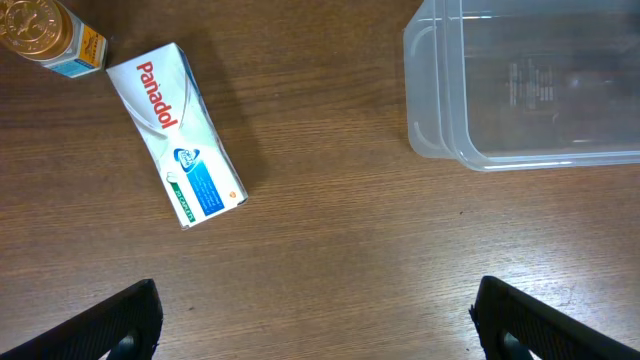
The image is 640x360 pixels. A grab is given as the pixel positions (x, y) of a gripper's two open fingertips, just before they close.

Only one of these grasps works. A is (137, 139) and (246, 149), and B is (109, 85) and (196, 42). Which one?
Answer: A

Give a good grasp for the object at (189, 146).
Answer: [[147, 156], [230, 120]]

